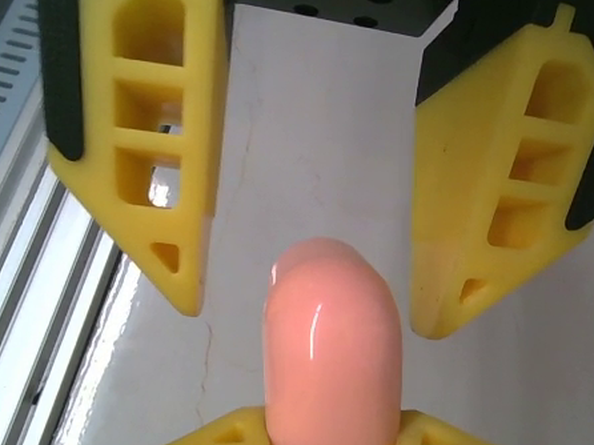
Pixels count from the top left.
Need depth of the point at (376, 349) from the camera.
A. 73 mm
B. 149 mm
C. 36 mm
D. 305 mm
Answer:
A
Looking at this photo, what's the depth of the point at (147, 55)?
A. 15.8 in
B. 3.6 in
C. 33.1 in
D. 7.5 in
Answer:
B
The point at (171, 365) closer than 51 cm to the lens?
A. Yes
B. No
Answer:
A
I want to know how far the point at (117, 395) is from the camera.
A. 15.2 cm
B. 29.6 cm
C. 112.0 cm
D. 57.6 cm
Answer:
B
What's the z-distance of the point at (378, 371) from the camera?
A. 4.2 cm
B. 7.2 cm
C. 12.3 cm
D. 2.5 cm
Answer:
B
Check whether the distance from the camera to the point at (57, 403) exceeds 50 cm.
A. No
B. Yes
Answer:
A
